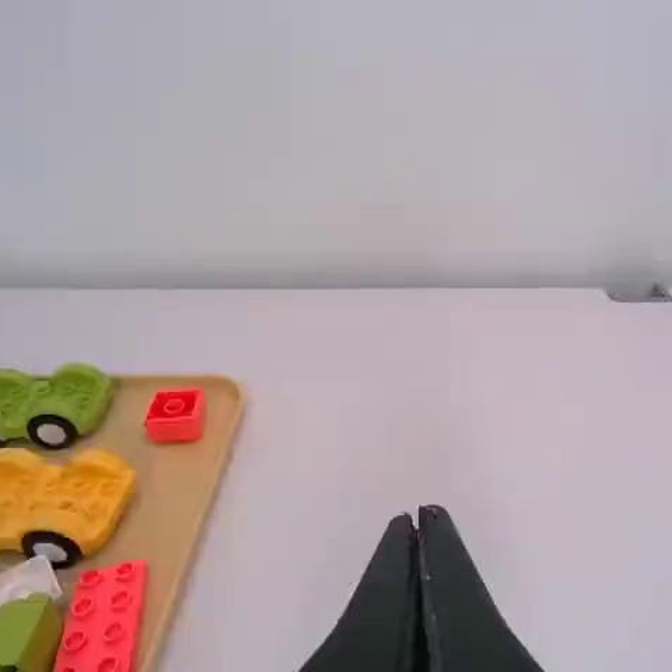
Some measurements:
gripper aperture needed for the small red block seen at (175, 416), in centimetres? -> 3.9 cm.
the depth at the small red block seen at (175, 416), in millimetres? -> 362 mm.
